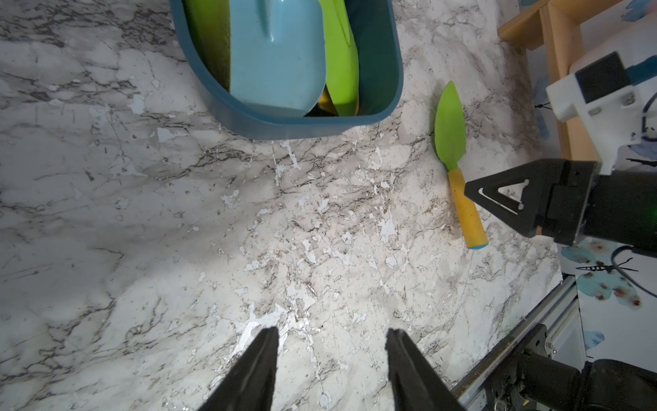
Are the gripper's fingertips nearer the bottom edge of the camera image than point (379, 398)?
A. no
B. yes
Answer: A
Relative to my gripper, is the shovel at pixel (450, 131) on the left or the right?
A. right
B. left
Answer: A
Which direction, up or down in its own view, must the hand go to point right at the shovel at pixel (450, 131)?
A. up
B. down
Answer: A
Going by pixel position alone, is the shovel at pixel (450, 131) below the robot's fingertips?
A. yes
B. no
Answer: B
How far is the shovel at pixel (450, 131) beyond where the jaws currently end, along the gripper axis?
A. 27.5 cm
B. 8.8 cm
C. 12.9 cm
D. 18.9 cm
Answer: A
